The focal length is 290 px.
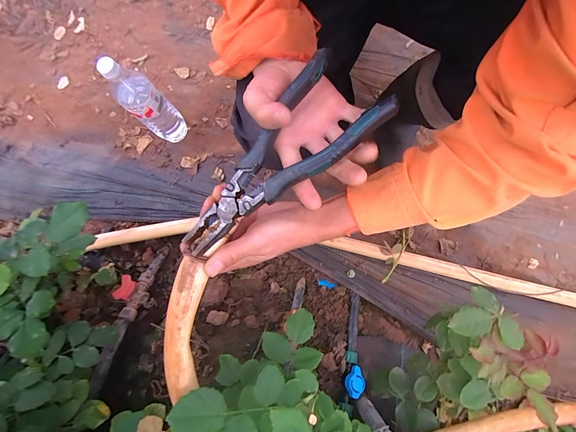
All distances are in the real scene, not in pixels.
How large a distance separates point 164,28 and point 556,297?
1.115 metres

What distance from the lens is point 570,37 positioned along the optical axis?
0.183 meters

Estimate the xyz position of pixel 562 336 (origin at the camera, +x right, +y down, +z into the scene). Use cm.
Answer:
(55.9, 24.5, 58.6)

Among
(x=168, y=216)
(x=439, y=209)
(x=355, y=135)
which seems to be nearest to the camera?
(x=355, y=135)

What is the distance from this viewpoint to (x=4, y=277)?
0.849 ft

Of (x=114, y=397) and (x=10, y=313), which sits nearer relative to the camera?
(x=10, y=313)

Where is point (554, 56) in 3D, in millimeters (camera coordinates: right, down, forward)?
(177, -106, 191)

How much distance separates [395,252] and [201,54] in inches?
26.58

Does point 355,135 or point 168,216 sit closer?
point 355,135

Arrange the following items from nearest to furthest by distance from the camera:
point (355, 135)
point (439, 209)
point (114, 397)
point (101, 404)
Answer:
point (355, 135) → point (439, 209) → point (101, 404) → point (114, 397)

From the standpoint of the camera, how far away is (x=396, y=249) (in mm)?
598

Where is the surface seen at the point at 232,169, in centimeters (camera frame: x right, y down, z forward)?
(-12.9, -10.8, 66.4)

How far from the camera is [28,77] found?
0.750 m

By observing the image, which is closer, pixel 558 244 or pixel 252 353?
pixel 252 353

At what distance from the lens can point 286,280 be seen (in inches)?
22.78

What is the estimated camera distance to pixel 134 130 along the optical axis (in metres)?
0.697

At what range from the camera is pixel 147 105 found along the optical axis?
0.539 m

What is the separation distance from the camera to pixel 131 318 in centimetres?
48.4

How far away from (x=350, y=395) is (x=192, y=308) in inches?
13.54

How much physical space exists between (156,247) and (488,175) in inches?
22.59

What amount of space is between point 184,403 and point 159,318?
315 millimetres

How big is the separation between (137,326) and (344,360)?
374 millimetres

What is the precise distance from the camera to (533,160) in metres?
0.221
